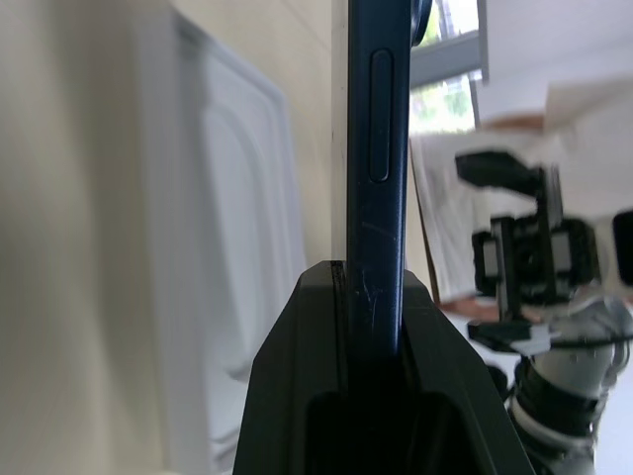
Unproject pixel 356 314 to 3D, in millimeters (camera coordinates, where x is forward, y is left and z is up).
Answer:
(63, -7, -12)

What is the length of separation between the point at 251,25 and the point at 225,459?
0.231m

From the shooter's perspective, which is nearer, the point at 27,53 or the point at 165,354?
the point at 27,53

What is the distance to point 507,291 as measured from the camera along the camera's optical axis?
8.68 inches

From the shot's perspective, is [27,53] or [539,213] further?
[539,213]

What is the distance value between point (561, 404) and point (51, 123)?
1.182 feet

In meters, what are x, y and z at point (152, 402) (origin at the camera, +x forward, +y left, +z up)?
(0.138, 0.058, -0.058)

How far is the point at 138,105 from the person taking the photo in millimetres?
146

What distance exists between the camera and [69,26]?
12.5 cm

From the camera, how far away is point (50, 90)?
0.117m

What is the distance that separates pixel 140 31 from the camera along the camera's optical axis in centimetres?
15.0

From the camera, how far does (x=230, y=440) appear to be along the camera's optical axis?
167 mm

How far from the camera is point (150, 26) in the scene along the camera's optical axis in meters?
0.154

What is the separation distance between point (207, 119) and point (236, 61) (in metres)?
0.050

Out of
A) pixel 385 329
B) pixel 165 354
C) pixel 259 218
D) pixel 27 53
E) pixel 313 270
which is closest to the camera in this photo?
pixel 385 329

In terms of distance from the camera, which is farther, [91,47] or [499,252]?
[499,252]

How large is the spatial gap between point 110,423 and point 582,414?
0.325 metres

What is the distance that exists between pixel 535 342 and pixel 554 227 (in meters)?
0.066

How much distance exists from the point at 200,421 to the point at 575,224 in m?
0.215

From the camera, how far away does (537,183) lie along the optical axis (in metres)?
0.222

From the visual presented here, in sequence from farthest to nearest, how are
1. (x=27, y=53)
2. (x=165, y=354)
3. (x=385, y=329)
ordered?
(x=165, y=354) → (x=27, y=53) → (x=385, y=329)

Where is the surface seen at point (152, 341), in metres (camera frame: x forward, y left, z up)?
(0.140, 0.059, -0.037)

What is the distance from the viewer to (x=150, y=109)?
150mm
